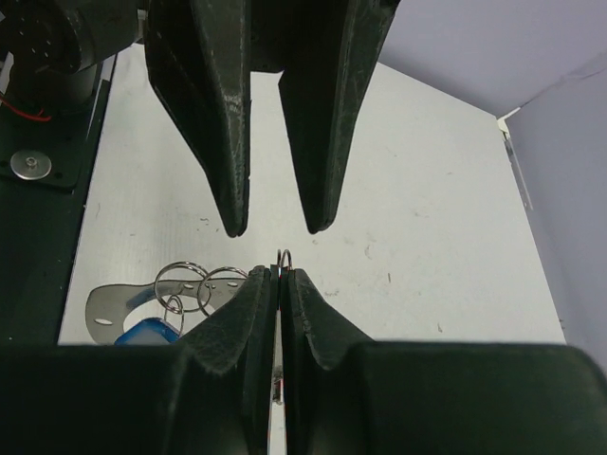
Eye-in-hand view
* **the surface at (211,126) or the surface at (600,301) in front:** The surface at (211,126).
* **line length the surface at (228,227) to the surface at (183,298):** 246mm.
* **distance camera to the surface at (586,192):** 722mm.
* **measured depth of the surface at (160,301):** 349mm.
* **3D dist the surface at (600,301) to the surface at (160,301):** 685mm.
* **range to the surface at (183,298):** 363mm.
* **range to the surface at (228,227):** 141mm.
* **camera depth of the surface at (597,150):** 717mm.
